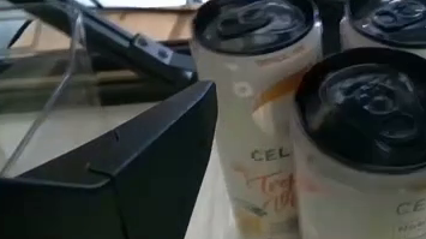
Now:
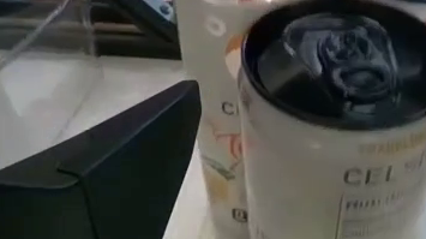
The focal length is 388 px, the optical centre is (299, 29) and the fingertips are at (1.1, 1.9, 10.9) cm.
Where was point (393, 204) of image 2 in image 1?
out of view
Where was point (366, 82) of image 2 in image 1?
[401, 128]
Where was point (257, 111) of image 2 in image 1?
[317, 163]
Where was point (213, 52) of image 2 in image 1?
[242, 111]
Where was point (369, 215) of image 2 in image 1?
[416, 234]
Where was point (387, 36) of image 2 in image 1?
[408, 83]
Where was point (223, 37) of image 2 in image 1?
[251, 97]
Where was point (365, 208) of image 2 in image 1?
[413, 229]
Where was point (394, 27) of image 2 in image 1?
[411, 73]
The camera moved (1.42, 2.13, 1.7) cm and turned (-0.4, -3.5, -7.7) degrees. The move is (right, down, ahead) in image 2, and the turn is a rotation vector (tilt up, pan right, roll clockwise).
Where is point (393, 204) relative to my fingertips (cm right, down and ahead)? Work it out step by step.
Match in image 1: out of view, so can't triangulate
Depth ≈ 9.8 cm
Right of the camera = (x - centre x) * depth / focal length = (393 - 299) * 9.8 / 388 = 2.4 cm
Down from the camera = (y - centre y) * depth / focal length = (204 - 29) * 9.8 / 388 = 4.4 cm
From the fingertips = (right, down, depth) - fingertips = (2.4, 4.4, 9.8) - (1.1, 1.9, 10.9) = (1.3, 2.5, -1.1) cm
Between the fingers? no
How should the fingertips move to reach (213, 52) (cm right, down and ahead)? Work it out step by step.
Match in image 1: (242, 111)
Lens distortion: small
Corrected for the turn = (242, 111) rotated by (0.4, 3.5, 7.7) degrees = (256, 101)
Disparity in y = 101 - 52 = 49 px
Pixels from centre = 101 - 29 = 72 px
Depth = (focal length * move down - pixels from centre * move ahead) / disparity = (388 * 2.13 - 72 * 1.7) / 49 = (826.44 - 122.4) / 49 = 704.04 / 49 = 14.4 cm
Right of the camera = (x - centre x) * depth / focal length = (213 - 299) * 14.4 / 388 = -3.2 cm
Down from the camera = (y - centre y) * depth / focal length = (52 - 29) * 14.4 / 388 = 0.9 cm
From the fingertips = (right, down, depth) - fingertips = (-3.2, 0.9, 14.4) - (1.1, 1.9, 10.9) = (-4.3, -1.0, 3.5) cm
Between the fingers? no
